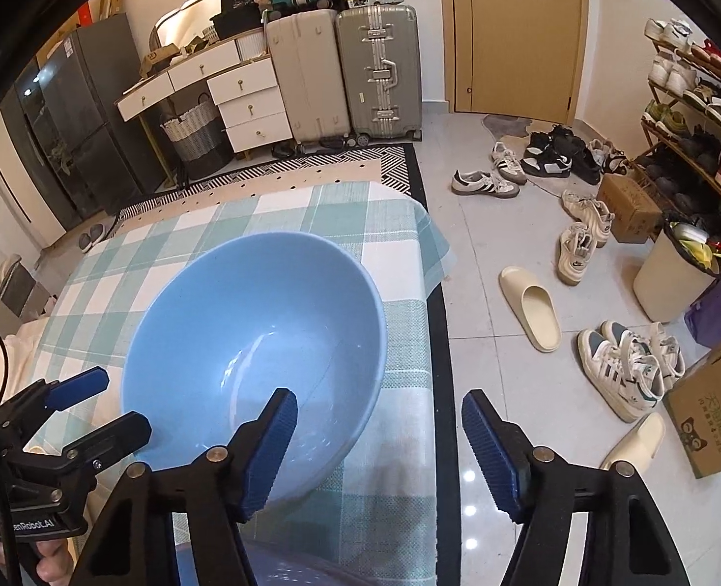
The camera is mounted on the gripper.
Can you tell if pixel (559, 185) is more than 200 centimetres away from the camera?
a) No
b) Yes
a) No
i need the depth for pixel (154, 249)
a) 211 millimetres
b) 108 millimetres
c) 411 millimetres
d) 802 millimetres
c) 411 millimetres
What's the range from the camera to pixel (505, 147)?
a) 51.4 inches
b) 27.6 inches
a) 51.4 inches
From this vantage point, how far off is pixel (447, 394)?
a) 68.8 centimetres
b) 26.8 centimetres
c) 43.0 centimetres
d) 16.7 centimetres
a) 68.8 centimetres
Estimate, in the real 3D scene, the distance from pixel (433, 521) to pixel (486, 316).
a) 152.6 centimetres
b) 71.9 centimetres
b) 71.9 centimetres
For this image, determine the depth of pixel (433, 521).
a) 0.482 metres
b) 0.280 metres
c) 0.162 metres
c) 0.162 metres
